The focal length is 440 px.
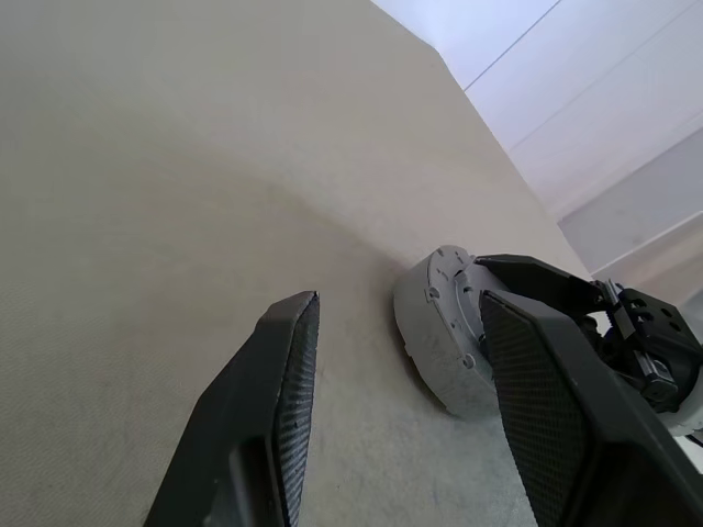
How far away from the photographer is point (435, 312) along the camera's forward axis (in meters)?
0.195

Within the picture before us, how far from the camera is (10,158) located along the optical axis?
127 mm

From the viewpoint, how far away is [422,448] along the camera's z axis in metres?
0.177

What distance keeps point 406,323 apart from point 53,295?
14.1cm

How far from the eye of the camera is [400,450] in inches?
6.63

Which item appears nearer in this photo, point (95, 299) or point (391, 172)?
point (95, 299)

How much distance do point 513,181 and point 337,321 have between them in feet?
1.629

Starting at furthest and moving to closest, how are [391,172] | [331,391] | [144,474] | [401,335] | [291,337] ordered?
[391,172] > [401,335] > [331,391] > [144,474] > [291,337]

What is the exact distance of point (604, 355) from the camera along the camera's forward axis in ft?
0.719

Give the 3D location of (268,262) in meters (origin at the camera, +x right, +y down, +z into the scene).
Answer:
(-0.037, -0.002, 0.179)

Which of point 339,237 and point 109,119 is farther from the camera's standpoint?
point 339,237

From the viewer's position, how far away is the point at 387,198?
0.293m

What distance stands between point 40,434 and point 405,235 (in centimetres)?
21.9

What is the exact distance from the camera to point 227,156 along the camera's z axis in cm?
20.1

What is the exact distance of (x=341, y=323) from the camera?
0.618 feet

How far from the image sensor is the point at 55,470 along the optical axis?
95mm

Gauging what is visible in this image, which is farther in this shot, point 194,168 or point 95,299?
point 194,168

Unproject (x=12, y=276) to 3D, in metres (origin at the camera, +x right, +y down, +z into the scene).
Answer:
(-0.090, 0.002, 0.111)

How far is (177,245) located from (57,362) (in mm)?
57

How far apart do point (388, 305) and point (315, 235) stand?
0.051 m

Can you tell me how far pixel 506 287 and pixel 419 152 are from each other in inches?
7.52

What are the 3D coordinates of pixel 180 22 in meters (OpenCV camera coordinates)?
(-0.100, -0.138, 0.240)

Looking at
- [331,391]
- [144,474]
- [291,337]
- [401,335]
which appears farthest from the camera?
[401,335]
